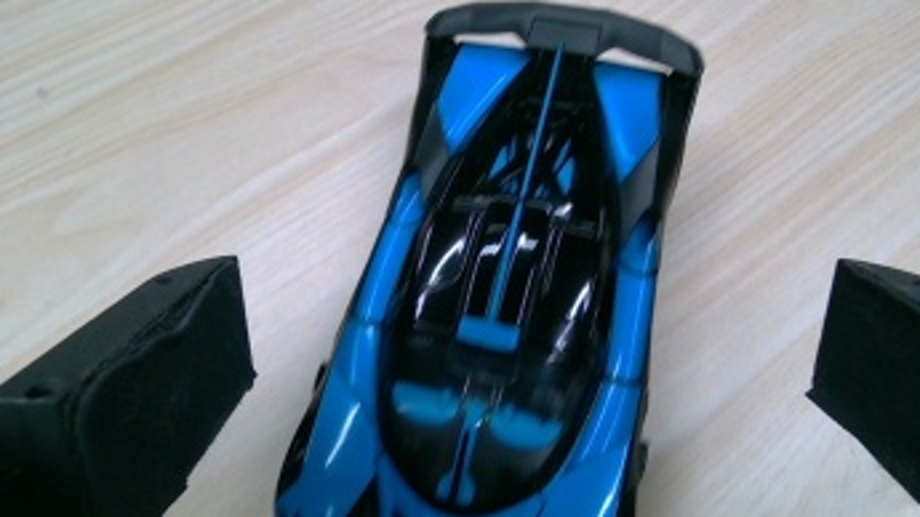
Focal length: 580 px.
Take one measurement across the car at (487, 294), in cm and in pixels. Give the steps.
True size ~ 6.0 cm
Edges: (365, 276), (650, 318)
Size in the image = sqrt((650 - 365)**2 + (318 - 276)**2) = 288 px
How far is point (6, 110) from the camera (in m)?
0.185
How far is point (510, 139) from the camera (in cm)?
13.4
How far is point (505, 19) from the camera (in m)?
0.144
